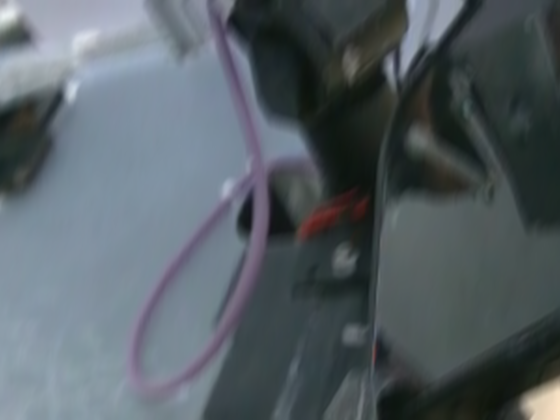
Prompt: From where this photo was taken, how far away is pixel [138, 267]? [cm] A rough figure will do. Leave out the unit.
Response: 56

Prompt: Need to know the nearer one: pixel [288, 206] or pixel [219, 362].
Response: pixel [219, 362]

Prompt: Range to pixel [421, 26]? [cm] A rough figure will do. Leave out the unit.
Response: 65

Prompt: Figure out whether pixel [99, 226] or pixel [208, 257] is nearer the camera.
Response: pixel [208, 257]

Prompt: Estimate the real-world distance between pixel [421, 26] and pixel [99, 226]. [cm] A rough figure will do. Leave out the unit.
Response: 29

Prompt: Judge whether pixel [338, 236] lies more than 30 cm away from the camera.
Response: yep

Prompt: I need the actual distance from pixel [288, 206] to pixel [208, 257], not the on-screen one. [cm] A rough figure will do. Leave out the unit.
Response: 6

